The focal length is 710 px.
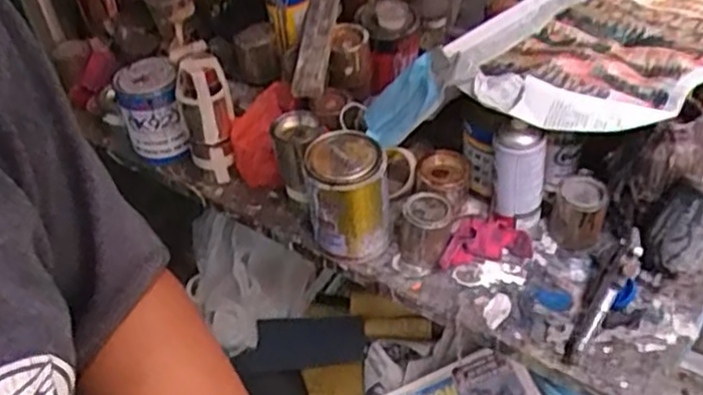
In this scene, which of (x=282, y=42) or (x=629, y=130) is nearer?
(x=629, y=130)

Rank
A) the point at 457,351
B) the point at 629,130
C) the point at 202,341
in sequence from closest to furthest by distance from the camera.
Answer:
the point at 202,341 → the point at 629,130 → the point at 457,351

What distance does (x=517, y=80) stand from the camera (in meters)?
0.884

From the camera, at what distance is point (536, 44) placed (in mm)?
987

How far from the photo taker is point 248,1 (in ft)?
3.852

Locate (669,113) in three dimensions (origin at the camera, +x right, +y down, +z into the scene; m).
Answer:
(0.380, -0.100, 0.844)

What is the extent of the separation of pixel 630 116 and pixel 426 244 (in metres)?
0.301

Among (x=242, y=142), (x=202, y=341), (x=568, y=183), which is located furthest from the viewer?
(x=242, y=142)

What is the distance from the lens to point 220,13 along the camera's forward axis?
1202mm

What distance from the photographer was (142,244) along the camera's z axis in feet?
1.338

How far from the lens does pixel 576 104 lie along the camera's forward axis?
2.830 feet

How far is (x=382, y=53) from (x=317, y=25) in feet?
0.420

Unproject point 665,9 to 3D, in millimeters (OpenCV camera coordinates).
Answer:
(458, -274, 1030)

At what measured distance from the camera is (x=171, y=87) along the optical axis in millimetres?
1029

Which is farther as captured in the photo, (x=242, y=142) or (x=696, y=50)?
(x=242, y=142)

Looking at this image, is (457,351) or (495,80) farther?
(457,351)

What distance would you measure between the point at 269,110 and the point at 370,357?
1.842 feet

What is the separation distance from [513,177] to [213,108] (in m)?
0.423

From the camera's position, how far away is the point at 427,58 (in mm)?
912

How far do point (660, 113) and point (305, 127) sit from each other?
1.456ft

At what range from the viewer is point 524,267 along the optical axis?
0.924m

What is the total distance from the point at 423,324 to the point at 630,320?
606 mm

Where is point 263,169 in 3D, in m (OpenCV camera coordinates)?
(-0.127, -0.040, 1.024)
